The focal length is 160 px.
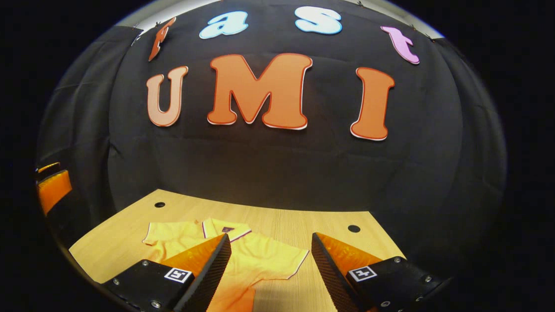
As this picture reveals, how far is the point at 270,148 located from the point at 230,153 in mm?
151

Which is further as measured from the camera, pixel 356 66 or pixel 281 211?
pixel 281 211

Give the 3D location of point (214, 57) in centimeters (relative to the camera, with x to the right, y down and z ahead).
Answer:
(-23.1, -43.3, 46.6)

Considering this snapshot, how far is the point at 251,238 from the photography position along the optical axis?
41.3 cm

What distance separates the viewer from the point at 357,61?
43.3 cm

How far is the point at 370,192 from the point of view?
58.2 centimetres

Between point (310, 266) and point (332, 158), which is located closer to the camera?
point (310, 266)

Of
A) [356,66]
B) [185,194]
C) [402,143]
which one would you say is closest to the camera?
[356,66]

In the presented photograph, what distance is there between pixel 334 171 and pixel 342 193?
119mm

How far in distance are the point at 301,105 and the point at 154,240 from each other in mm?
687

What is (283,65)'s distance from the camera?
46.2 cm

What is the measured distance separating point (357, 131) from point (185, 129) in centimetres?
65.4

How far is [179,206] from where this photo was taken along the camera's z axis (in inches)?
21.59

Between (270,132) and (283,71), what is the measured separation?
0.248 m

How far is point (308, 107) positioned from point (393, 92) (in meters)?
0.362

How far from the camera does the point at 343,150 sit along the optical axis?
0.536m

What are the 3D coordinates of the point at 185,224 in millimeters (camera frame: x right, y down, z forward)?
(-308, 259, 425)

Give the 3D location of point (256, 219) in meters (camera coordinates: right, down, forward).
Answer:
(-0.077, 0.265, 0.539)

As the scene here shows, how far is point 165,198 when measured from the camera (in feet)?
1.931

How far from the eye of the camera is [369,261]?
0.073 m

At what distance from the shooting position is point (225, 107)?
0.519 m

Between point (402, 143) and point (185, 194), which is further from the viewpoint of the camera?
point (185, 194)

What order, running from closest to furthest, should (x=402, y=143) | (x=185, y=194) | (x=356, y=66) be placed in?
(x=356, y=66) < (x=402, y=143) < (x=185, y=194)
